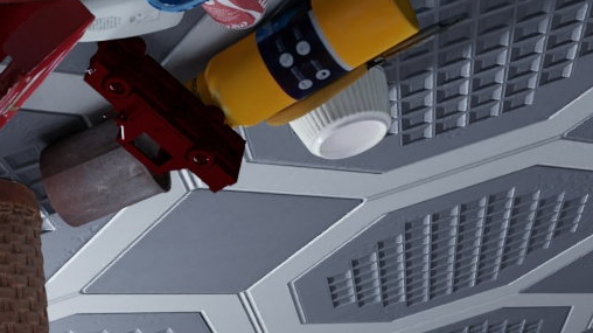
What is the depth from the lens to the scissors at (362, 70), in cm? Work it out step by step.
Edge pixels: (271, 126), (458, 16)
Real size parallel to the image plane: about 20.2 cm
Size in the image = sqrt((458 - 271)^2 + (126 - 16)^2) = 217 px
Focal length: about 1070 px
Depth = focal length * real size / size in the image = 1070 * 20.2 / 217 = 99.6 cm
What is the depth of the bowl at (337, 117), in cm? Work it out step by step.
Edge pixels: (296, 136), (386, 76)
Real size parallel to the image plane: about 11.3 cm
Size in the image = sqrt((386 - 296)^2 + (136 - 76)^2) = 108 px
Depth = focal length * real size / size in the image = 1070 * 11.3 / 108 = 112.0 cm
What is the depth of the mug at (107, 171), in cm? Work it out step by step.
Edge pixels: (60, 218), (166, 173)
Real size parallel to the image plane: about 11.6 cm
Size in the image = sqrt((166 - 60)^2 + (218 - 173)^2) = 115 px
Depth = focal length * real size / size in the image = 1070 * 11.6 / 115 = 107.9 cm
